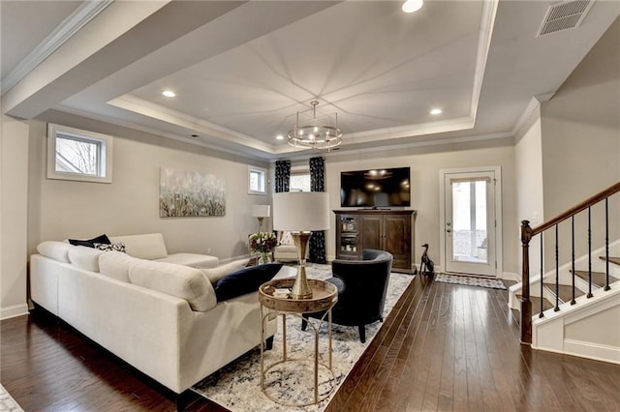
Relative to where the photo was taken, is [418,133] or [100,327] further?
[418,133]

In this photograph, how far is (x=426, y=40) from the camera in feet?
8.26

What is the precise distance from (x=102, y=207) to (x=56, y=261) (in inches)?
50.6

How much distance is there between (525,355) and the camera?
7.91ft

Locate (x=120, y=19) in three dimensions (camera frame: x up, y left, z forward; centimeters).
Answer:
(133, 135, 192)

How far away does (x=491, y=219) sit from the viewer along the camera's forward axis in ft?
16.6

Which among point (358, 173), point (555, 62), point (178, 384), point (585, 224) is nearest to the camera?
point (178, 384)

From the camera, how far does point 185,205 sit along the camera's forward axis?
5.26m

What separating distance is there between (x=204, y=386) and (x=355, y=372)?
115 centimetres

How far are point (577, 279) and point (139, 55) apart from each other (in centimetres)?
479

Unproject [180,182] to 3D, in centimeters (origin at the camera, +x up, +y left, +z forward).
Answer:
(46, 249, 519)

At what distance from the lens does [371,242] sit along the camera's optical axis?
580cm

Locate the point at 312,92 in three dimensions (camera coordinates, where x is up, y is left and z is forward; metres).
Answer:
(1.53, -0.03, 3.62)

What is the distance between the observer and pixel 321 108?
13.9 ft

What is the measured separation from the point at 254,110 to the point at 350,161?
2907 millimetres

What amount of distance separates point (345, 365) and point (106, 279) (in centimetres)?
212

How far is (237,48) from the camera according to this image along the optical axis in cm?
265

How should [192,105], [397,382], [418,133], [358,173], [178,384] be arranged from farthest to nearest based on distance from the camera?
[358,173], [418,133], [192,105], [397,382], [178,384]

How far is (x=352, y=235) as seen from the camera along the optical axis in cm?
610

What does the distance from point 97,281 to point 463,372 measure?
314cm

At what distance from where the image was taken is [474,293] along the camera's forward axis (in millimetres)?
4168

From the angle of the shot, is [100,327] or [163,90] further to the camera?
[163,90]

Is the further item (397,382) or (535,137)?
(535,137)
